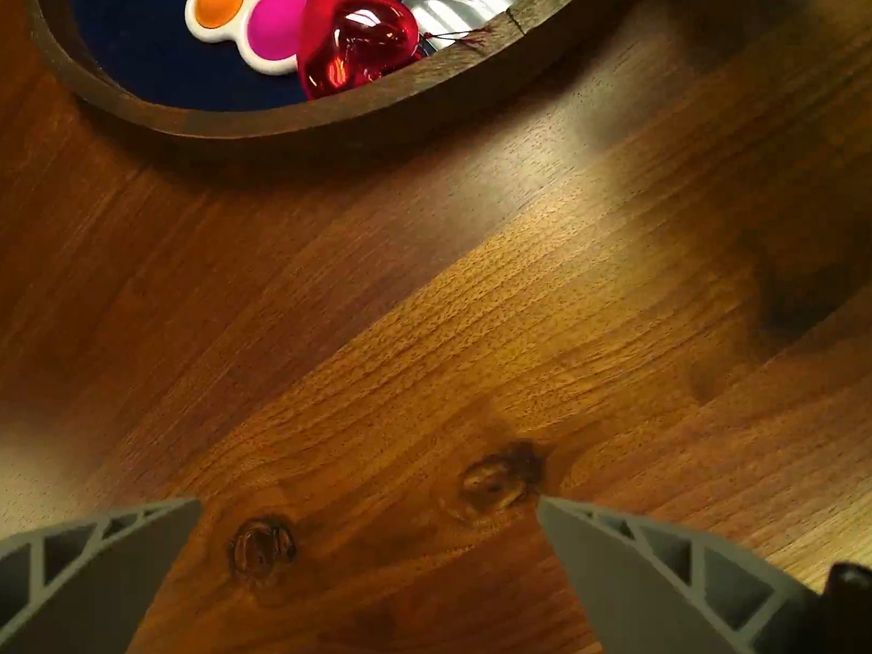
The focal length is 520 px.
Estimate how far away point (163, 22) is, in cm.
29.2
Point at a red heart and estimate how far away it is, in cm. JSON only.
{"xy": [360, 36], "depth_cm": 23.0}
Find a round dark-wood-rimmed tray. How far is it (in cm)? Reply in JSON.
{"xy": [554, 14], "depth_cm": 19.8}
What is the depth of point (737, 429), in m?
0.226
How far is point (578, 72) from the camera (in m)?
0.241
